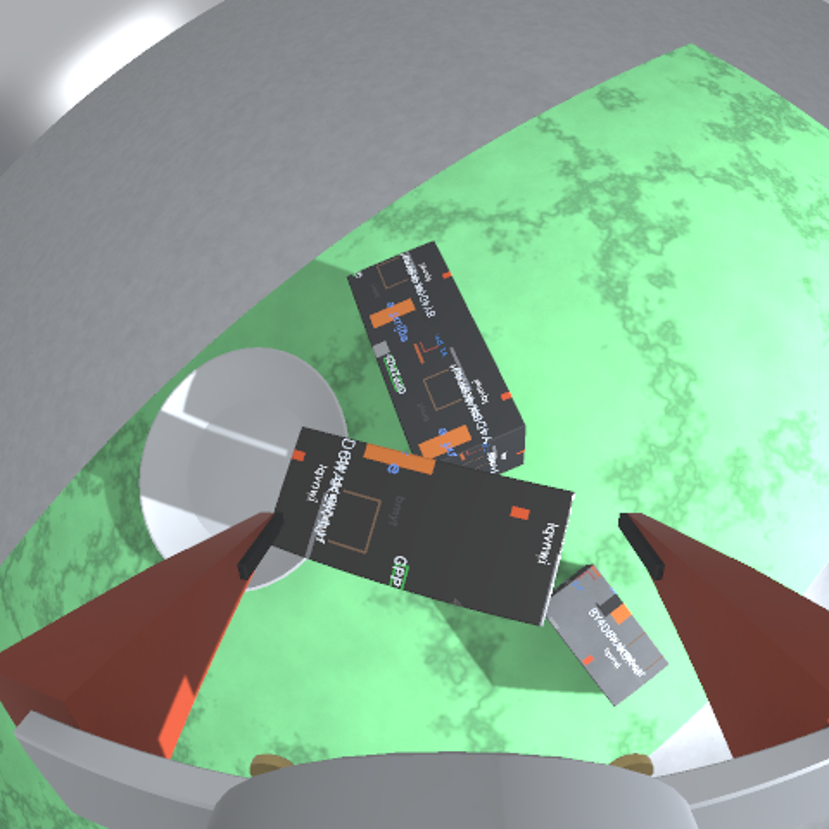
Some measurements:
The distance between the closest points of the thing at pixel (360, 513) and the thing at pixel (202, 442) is 3 cm.
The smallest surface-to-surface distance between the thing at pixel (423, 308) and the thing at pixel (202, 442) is 5 cm.
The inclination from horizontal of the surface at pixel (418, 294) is 0 degrees.
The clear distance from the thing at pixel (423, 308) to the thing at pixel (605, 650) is 10 cm.
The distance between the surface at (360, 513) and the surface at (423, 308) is 18 cm.
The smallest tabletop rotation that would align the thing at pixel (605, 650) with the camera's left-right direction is 57 degrees.
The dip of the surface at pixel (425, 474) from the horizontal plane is 0 degrees.
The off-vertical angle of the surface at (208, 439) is 89 degrees.
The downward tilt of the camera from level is 68 degrees.
